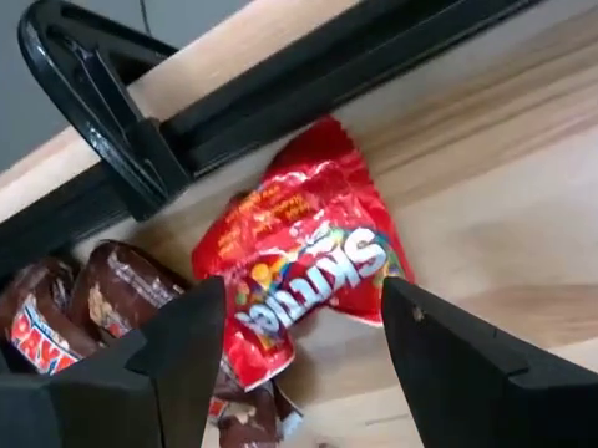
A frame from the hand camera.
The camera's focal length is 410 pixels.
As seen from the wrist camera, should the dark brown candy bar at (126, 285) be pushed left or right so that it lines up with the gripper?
Right.
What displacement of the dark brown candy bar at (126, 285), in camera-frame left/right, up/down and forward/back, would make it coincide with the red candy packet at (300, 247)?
Right by 5.9 cm, up by 1.4 cm, back by 2.1 cm.
